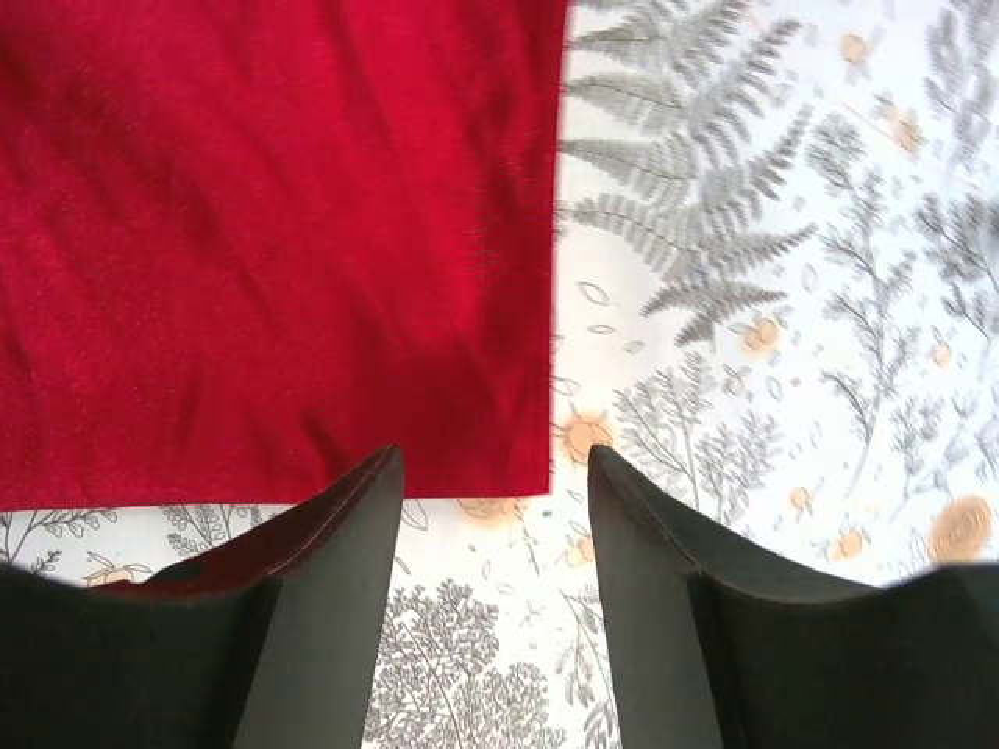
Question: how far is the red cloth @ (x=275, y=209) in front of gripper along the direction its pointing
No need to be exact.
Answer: 7 centimetres

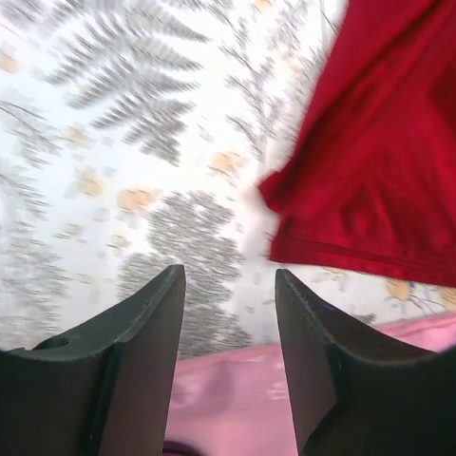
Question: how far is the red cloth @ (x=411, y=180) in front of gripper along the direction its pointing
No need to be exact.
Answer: 9 centimetres

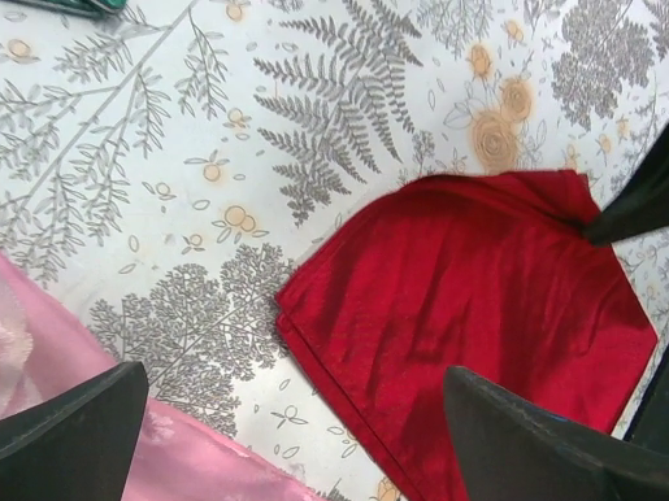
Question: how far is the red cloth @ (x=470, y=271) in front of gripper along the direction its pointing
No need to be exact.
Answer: 15 centimetres

